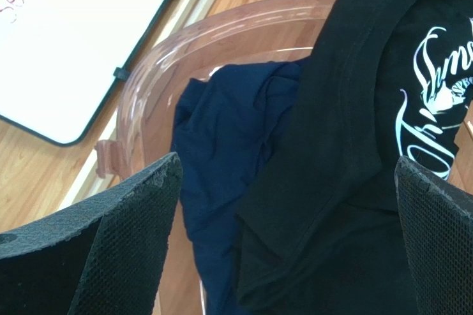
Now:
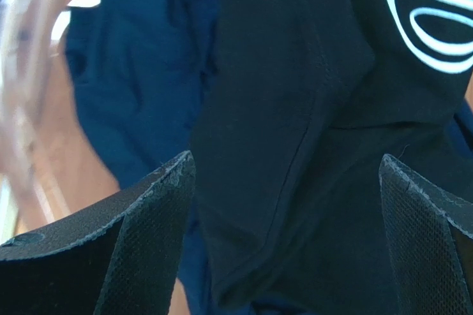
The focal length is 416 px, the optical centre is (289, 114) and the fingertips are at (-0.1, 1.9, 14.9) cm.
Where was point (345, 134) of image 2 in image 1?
[352, 209]
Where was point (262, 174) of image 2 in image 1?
[295, 219]
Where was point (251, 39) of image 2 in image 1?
[309, 134]
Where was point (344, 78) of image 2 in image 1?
[360, 173]
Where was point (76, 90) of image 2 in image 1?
[174, 133]
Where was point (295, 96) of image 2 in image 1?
[329, 176]
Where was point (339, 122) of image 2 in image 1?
[351, 200]
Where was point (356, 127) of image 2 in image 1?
[360, 206]
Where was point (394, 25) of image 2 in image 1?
[397, 150]
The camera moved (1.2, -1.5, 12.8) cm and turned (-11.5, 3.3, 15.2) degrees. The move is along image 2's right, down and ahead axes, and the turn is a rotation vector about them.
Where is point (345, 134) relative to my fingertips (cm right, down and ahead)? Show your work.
Same point in image 1: (352, 209)
Lens distortion: small
Without the rotation = (352, 209) rotated by (11.5, -3.3, -15.2) degrees = (338, 108)
Shift in y = 108 - 134 = -26 px
Pixels from centre = 108 - 114 = -6 px
Depth = (focal length × move down - pixels from centre × move ahead) / shift = (416 × (-1.5) - (-6) × 12.8) / (-26) = (-624 - (-76.8)) / (-26) = -547.2 / (-26) = 21.0 cm
Right of the camera = (x - centre x) × depth / focal length = (345 - 289) × 21.0 / 416 = 2.8 cm
Down from the camera = (y - centre y) × depth / focal length = (134 - 114) × 21.0 / 416 = 1.0 cm
From the fingertips = (right, down, depth) - fingertips = (2.8, 1.0, 21.0) - (-0.1, 1.9, 14.9) = (2.9, -0.9, 6.1) cm
Would closing now pinch that exact spot? no
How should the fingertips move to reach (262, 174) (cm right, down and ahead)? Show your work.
Same point in image 1: (295, 219)
Lens distortion: small
Without the rotation = (295, 219) rotated by (11.5, -3.3, -15.2) degrees = (287, 132)
Shift in y = 132 - 174 = -42 px
Pixels from centre = 132 - 114 = 18 px
Depth = (focal length × move down - pixels from centre × move ahead) / shift = (416 × (-1.5) - 18 × 12.8) / (-42) = (-624 - 230.4) / (-42) = -854.4 / (-42) = 20.3 cm
Right of the camera = (x - centre x) × depth / focal length = (262 - 289) × 20.3 / 416 = -1.3 cm
Down from the camera = (y - centre y) × depth / focal length = (174 - 114) × 20.3 / 416 = 2.9 cm
From the fingertips = (right, down, depth) - fingertips = (-1.3, 2.9, 20.3) - (-0.1, 1.9, 14.9) = (-1.2, 1.0, 5.4) cm
Would closing now pinch that exact spot? no
